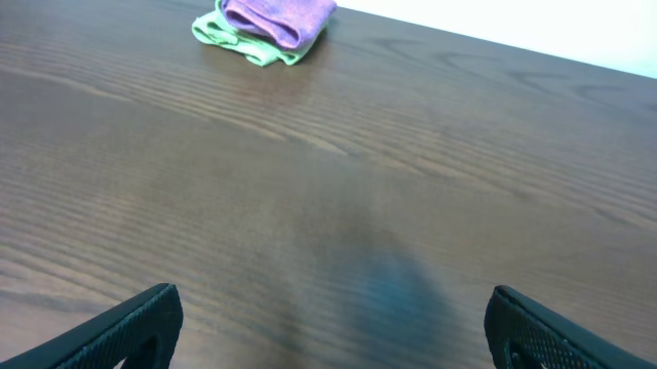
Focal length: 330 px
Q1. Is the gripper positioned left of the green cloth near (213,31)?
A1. No.

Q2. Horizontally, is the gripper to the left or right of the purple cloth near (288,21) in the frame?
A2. Right.

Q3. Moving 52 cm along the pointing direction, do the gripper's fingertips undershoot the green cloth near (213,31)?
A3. No.

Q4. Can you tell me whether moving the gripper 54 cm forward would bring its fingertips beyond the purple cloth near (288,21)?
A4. Yes.

